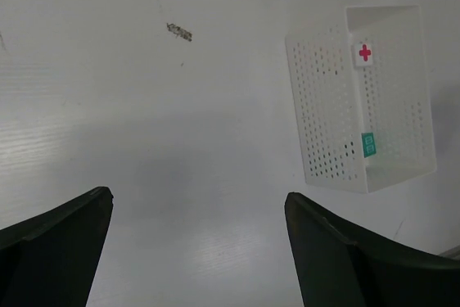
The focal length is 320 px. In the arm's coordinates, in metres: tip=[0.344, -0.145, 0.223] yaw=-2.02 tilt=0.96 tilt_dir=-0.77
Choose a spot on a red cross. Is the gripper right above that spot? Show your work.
Red cross: at (365, 53)
Spot straight below the gripper: (124, 177)
Offset right in the image ≈ 0.314 m
Offset up in the image ≈ 0.165 m
Image right, in the arm's axes = (cos(yaw), sin(yaw)) = (cos(-2.02), sin(-2.02)) = (-0.434, -0.901)
Image up, in the arm's axes = (-sin(yaw), cos(yaw)) = (0.901, -0.434)
Move = offset right × image right + offset up × image up = 0.314 × (-0.434, -0.901) + 0.165 × (0.901, -0.434) = (0.012, -0.355) m
Target = tip + move = (0.344, -0.145) + (0.012, -0.355) = (0.356, -0.500) m
Distance to move = √(0.012² + (-0.355)²) = 0.355 m
Lined up (within 0.02 m)? 0.355 ≥ 0.02, so no
